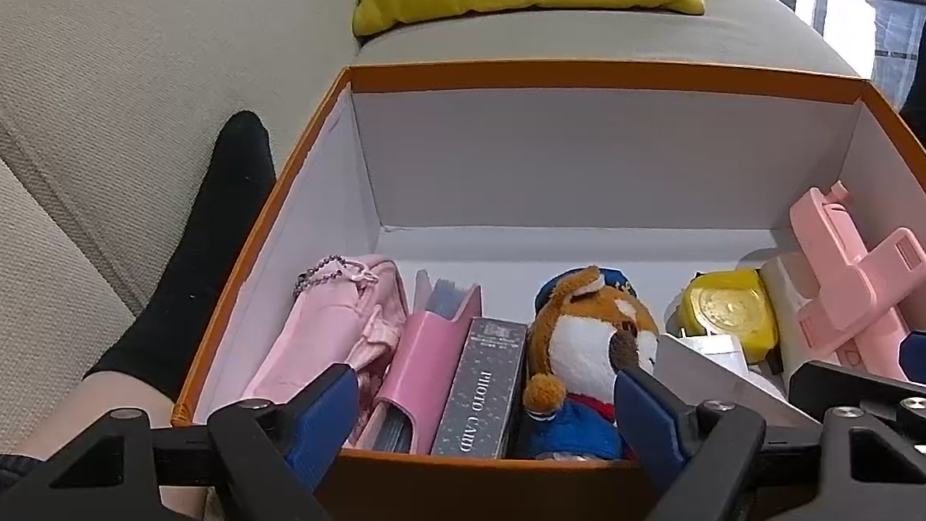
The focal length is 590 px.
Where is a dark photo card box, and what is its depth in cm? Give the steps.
Position in the image: (484, 391)
Edges: (451, 382), (518, 400)
Size in pixels = sqrt((518 - 451)**2 + (400 - 382)**2) = 69 px
True size ~ 2.7 cm
Distance = focal length * true size / size in pixels = 590 * 2.7 / 69 = 23.1 cm
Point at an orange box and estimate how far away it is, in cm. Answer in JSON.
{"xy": [606, 74], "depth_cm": 29.5}
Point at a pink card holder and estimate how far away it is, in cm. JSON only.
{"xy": [421, 368], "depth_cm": 20.9}
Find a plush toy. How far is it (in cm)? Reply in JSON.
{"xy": [586, 344], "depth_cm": 22.4}
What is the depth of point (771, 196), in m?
0.338
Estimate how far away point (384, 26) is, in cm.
72.6
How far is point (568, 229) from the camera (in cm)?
36.8
